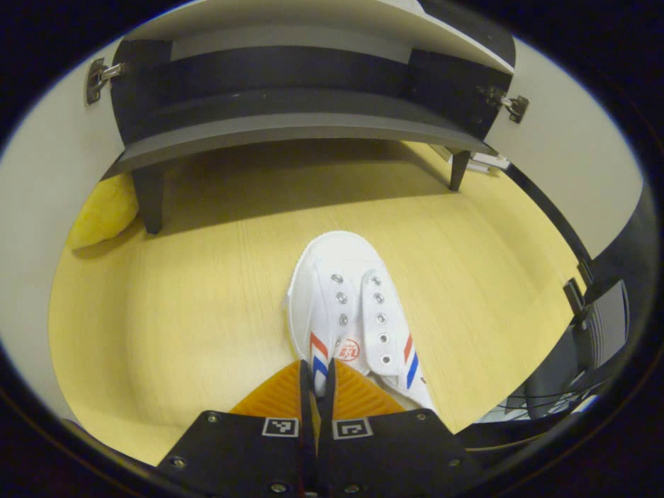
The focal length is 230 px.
The shoe cabinet at (289, 122): more than 30 centimetres from the lens or not? No.
Could you estimate how far the white shoe at (340, 295) is from the camera in centimetres? Round it. Spell it out. Sixteen centimetres.
What is the distance between the white shoe at (340, 295) and the shoe cabinet at (289, 122), measured point to point in centimetres? Round it. Spell it out. Sixteen centimetres.
For the spot at pixel (222, 374) and the spot at pixel (421, 125), whose distance to the camera is larger? The spot at pixel (421, 125).
If you stretched a string from the spot at pixel (317, 194) straight to the spot at pixel (222, 374), how long would it be in centimetres? Round it. Spell it out. Twenty-five centimetres.
So is the spot at pixel (411, 228) further from the camera than 10 centimetres, would you say? Yes.
Give me the range from the camera to the spot at pixel (492, 256). (Unit: centimetres) Round it. Spell it out. Twenty-eight centimetres.
what depth is the spot at pixel (241, 142) at
(Unit: centimetres) Round it. Spell it out. Fifteen centimetres.
